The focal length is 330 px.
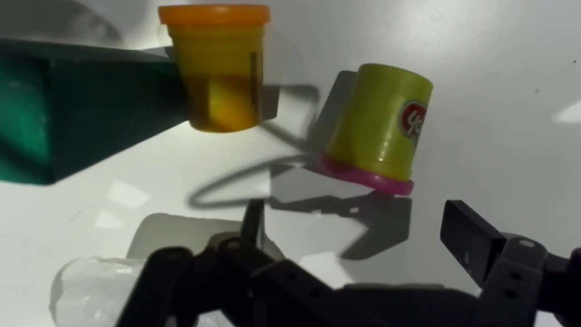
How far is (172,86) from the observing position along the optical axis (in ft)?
0.50

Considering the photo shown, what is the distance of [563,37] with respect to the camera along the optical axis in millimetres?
178

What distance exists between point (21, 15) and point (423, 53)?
0.717 feet

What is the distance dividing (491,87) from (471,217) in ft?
0.30

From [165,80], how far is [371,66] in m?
0.09

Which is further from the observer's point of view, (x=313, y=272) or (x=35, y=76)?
(x=313, y=272)

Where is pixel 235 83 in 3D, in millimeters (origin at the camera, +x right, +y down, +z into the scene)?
(-26, -37, 151)

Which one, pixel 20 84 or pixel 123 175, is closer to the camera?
pixel 20 84

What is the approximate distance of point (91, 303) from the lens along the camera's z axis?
17.7 centimetres

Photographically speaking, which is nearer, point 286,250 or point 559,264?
point 559,264

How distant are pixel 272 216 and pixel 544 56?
17.8cm

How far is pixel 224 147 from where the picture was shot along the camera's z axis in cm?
19.9

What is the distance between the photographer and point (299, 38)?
18.1 cm

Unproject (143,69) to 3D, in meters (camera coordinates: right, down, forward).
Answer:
(-0.056, -0.036, 0.125)

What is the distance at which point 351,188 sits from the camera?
0.674ft

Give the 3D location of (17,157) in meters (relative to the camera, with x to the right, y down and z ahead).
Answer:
(-0.070, -0.002, 0.084)

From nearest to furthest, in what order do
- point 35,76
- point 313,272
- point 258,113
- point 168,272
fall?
point 35,76 < point 168,272 < point 258,113 < point 313,272

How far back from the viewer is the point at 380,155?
14.5 cm

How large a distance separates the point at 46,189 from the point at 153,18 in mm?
126

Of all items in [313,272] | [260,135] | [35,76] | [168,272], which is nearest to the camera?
[35,76]

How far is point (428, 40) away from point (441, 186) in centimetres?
8.6

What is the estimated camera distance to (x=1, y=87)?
0.08 m

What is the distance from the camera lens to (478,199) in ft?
0.68
